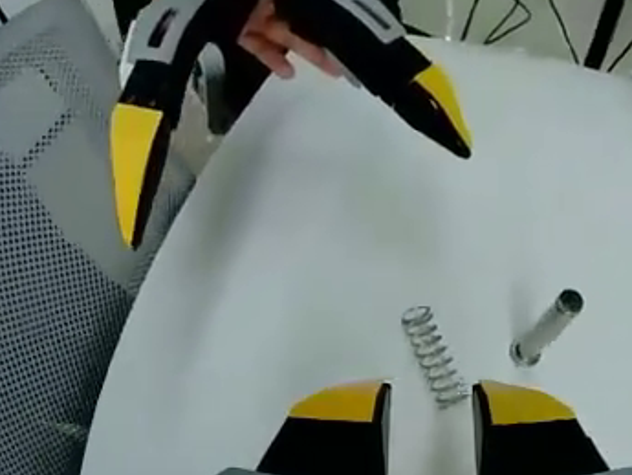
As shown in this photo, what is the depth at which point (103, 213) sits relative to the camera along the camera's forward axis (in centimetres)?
21.7

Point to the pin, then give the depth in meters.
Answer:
(546,331), 0.139 meters

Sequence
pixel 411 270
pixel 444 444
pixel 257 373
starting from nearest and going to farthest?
pixel 444 444, pixel 257 373, pixel 411 270

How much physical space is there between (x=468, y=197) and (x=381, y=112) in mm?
114

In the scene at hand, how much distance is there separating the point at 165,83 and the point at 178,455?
15.7 centimetres

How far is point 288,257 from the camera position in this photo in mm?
223

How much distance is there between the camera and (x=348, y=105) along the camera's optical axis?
0.321 meters

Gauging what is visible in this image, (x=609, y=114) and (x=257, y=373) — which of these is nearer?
(x=257, y=373)

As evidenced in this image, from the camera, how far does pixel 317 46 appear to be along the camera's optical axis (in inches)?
7.67

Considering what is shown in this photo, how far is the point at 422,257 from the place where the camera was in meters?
0.215

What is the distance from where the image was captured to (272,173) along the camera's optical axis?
27.1 cm

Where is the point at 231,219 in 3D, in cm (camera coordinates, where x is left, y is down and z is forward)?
(5.5, -1.1, 24.6)

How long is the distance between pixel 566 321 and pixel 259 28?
0.734ft

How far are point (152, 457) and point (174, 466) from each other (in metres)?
0.013

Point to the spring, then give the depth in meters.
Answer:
[433, 351], 0.178 meters

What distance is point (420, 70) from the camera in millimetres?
167

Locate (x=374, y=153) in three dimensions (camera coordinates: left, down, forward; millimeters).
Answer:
(-42, -62, 278)

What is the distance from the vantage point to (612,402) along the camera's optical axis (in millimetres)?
143

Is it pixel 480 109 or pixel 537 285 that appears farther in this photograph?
pixel 480 109
